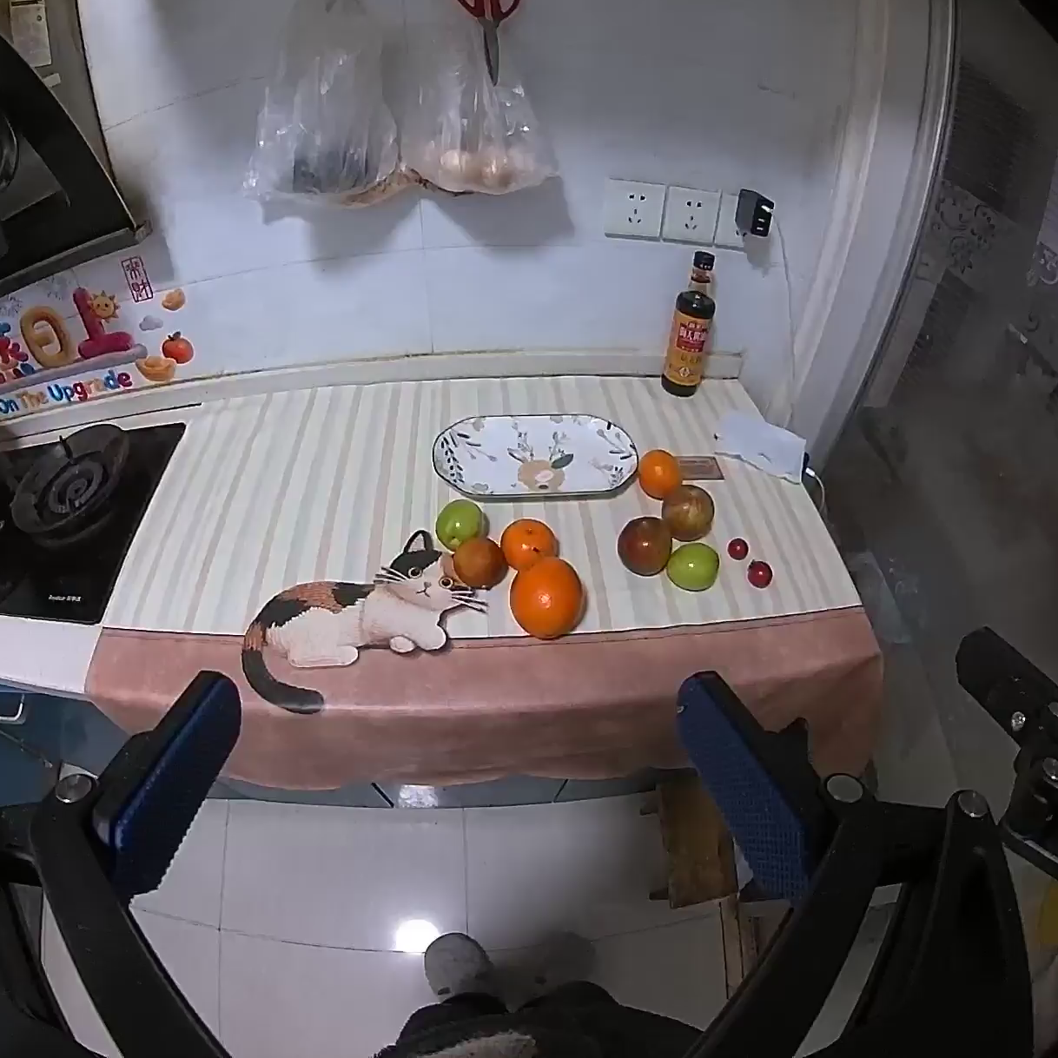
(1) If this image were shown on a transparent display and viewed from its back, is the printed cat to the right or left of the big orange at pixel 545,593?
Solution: right
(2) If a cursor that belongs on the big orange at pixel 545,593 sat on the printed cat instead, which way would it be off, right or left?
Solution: left
